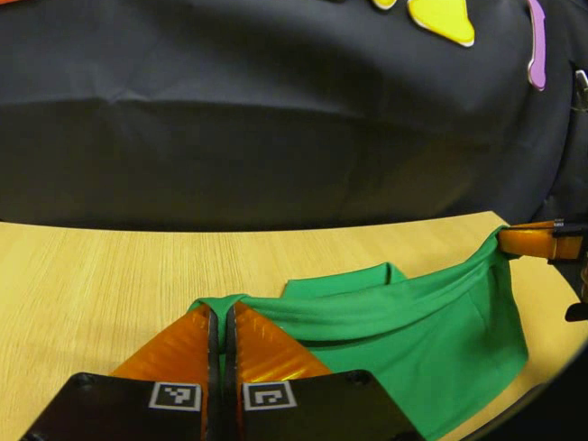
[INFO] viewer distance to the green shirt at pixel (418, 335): 0.256 m.
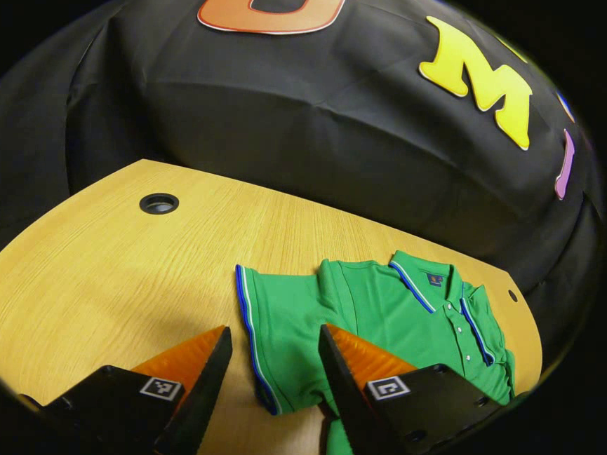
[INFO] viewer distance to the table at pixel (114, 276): 0.135 m.
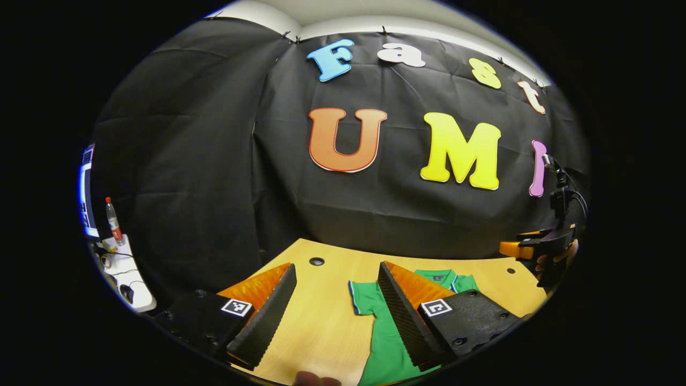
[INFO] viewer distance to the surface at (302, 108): 0.626 m.
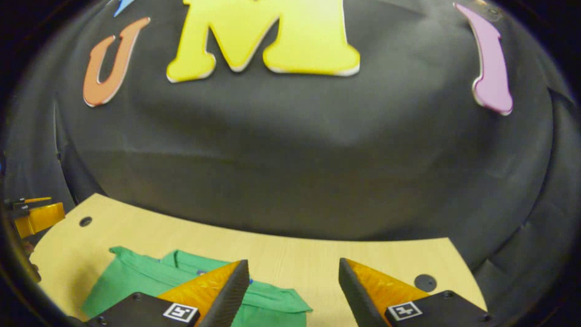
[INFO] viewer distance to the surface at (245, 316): 0.195 m.
